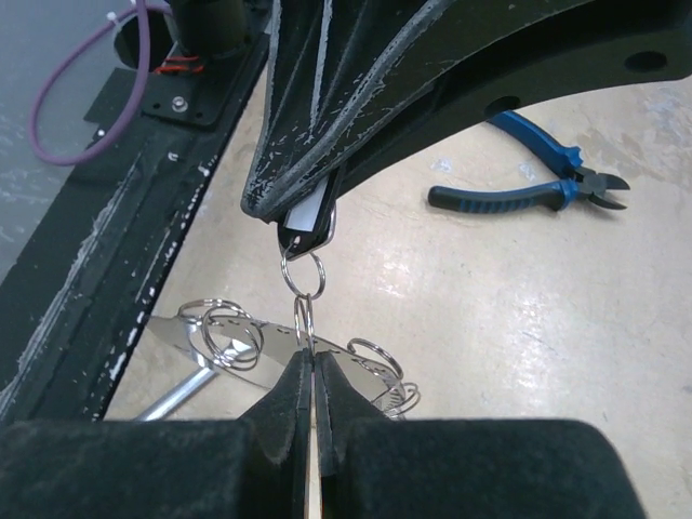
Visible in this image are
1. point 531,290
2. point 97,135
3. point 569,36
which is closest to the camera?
point 569,36

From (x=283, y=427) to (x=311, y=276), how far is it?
264 mm

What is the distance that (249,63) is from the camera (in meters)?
0.434

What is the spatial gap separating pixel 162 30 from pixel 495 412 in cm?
43.3

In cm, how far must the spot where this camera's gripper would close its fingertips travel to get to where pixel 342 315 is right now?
18.7

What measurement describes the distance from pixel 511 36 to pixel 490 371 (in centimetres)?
25.0

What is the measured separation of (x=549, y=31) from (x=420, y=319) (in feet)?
0.803

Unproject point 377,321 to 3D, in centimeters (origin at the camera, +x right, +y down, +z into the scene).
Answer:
(2.2, 4.4, 33.3)

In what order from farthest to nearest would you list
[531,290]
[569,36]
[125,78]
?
[125,78]
[531,290]
[569,36]

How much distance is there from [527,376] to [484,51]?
0.255 m

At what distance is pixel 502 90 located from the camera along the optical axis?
121 mm

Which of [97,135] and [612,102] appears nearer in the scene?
[97,135]

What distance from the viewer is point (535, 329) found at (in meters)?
0.334

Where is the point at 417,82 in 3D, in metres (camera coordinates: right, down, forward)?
(0.017, -0.043, 0.115)

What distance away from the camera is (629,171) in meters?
0.396

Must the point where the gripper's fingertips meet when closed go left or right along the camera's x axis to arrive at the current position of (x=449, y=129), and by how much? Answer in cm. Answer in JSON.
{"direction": "right", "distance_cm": 3.9}

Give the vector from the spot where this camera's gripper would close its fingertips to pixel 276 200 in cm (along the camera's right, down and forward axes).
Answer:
(-1.1, -4.6, -0.6)

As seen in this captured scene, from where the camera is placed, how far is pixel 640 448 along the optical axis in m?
0.301

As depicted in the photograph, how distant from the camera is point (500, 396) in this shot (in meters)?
0.312

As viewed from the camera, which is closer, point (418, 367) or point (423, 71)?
point (423, 71)

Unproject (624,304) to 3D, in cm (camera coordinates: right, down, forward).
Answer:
(19.9, 3.2, 34.4)

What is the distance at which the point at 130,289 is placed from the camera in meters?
0.334

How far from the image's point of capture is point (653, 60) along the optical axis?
10.5 centimetres

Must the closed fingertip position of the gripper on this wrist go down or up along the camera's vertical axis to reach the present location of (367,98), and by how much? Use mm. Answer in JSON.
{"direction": "up", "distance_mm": 68}

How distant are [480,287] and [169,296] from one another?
227 millimetres

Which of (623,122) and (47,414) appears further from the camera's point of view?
(623,122)

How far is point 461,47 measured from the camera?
0.350 feet
